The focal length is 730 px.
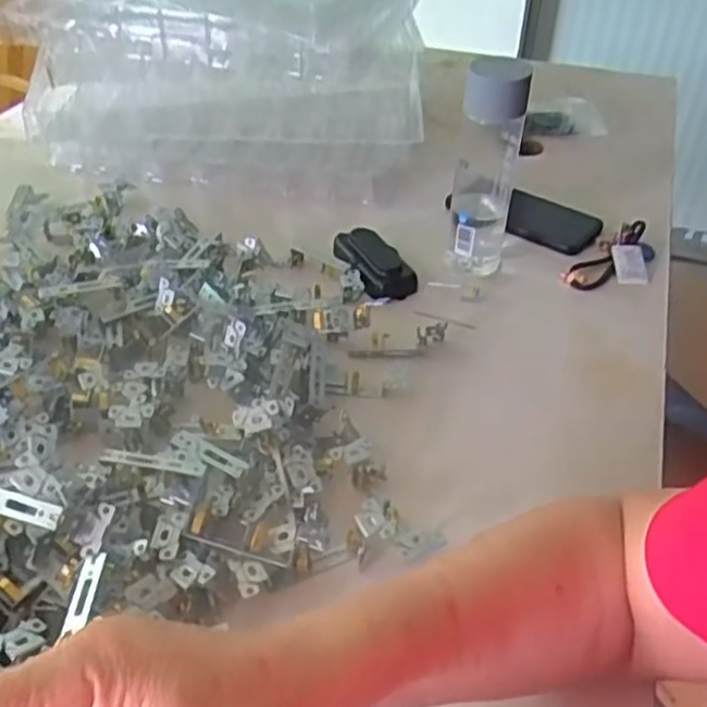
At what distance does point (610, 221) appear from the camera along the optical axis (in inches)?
33.04

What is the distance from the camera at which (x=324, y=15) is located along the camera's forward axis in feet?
2.220

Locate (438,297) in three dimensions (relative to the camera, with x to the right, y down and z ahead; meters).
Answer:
(0.084, -0.055, 0.711)

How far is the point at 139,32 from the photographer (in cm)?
76.4

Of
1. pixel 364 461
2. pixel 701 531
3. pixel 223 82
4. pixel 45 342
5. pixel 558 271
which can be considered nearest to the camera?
pixel 701 531

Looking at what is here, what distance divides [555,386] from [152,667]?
0.473 metres

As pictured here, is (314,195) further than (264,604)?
Yes

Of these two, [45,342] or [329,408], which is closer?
[329,408]

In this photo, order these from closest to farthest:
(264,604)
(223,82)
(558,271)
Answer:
(264,604) → (558,271) → (223,82)

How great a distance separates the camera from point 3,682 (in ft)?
0.731

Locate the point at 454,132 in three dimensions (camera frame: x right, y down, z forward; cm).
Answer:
(14.5, -32.0, 104.9)

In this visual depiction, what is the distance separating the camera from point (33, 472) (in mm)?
439

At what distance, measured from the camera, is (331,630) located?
0.924 ft

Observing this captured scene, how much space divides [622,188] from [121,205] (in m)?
0.598

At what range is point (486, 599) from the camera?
33.0 centimetres

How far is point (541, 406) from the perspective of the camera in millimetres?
617

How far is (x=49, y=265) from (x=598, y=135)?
73.2 centimetres

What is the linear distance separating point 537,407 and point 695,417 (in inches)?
23.24

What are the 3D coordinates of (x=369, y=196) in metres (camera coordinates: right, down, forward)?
(0.018, -0.184, 0.850)

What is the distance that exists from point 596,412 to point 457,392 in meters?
0.118

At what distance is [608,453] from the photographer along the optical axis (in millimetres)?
588

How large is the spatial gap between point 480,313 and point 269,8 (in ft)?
1.157

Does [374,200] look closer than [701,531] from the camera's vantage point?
No
